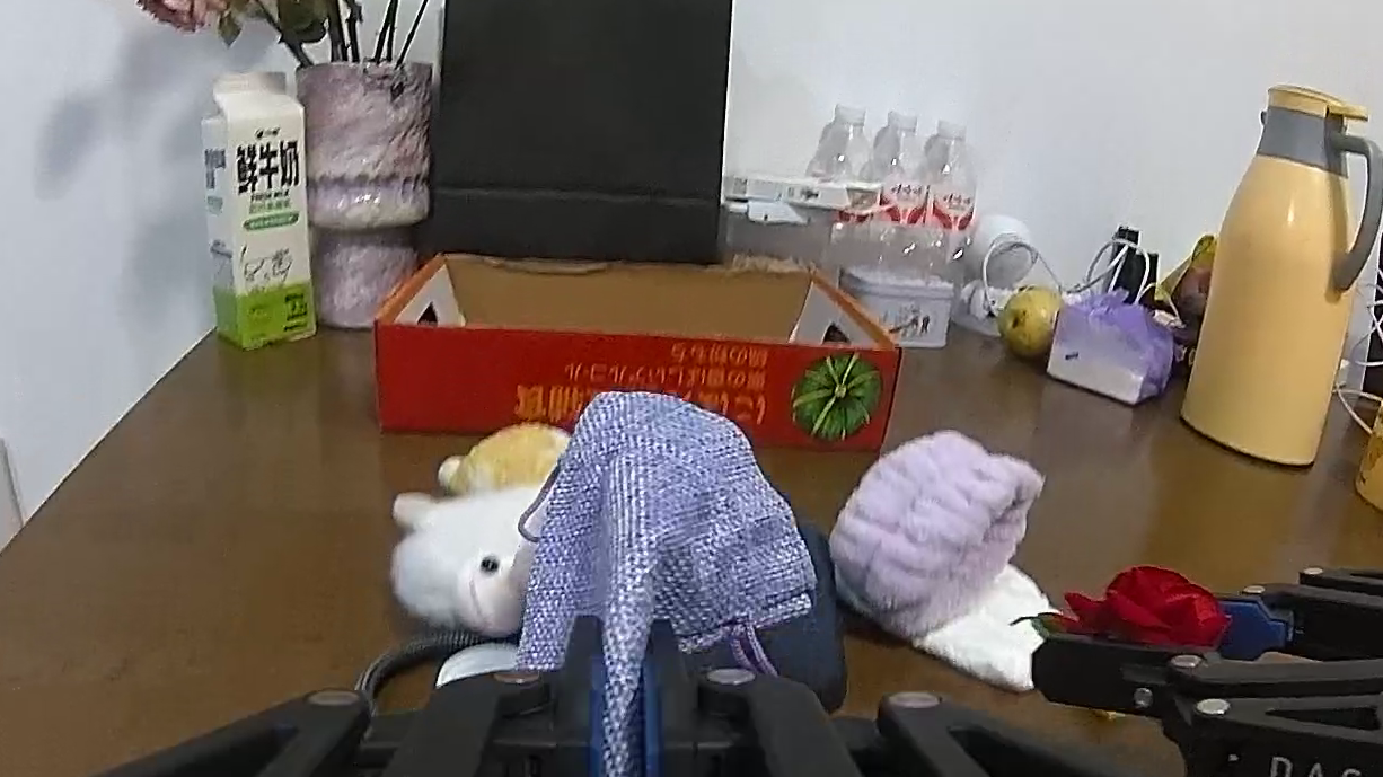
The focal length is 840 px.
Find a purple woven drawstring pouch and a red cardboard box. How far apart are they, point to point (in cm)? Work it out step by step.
Purple woven drawstring pouch: pixel (662, 522), depth ≈ 16.2 cm
Red cardboard box: pixel (481, 344), depth ≈ 49.2 cm
Offset in the image plane ≈ 11.5 cm
Depth offset = 49.2 − 16.2 = 33.0 cm
Distance = √(offset in the image plane² + depth offset²) = √(11.5² + 33.0²) = 34.9 cm
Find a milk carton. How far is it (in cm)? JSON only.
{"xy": [262, 288], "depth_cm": 65.8}
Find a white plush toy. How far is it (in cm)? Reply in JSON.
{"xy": [461, 563], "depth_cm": 29.7}
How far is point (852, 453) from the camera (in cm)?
52.5
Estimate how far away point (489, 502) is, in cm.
31.9
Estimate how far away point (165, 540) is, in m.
0.38
